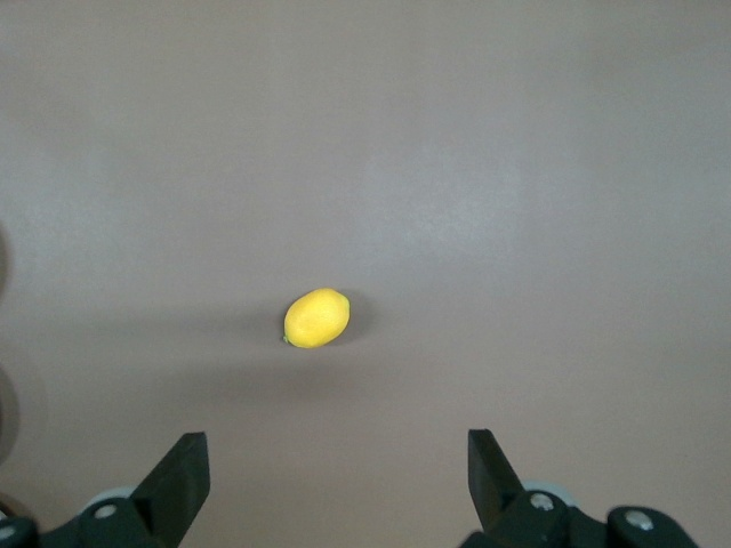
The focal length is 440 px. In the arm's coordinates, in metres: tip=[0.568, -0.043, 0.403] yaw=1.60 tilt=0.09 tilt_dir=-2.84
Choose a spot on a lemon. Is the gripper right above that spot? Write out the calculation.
Lemon: at (318, 316)
Going straight down, the gripper lands at: (364, 311)
Gap right in the image ≈ -0.054 m
Gap up in the image ≈ 0.000 m
Image right, in the arm's axes = (cos(yaw), sin(yaw)) = (cos(1.60), sin(1.60)) = (-0.029, 1.000)
Image up, in the arm's axes = (-sin(yaw), cos(yaw)) = (-1.000, -0.029)
Move = gap right × image right + gap up × image up = -0.054 × (-0.029, 1.000) + 0.000 × (-1.000, -0.029) = (0.002, -0.054) m
New position = tip + move = (0.568, -0.043) + (0.002, -0.054) = (0.570, -0.097) m
Distance to move = √(0.002² + (-0.054)²) = 0.054 m
Lined up (within 0.02 m)? 0.054 ≥ 0.02, so no
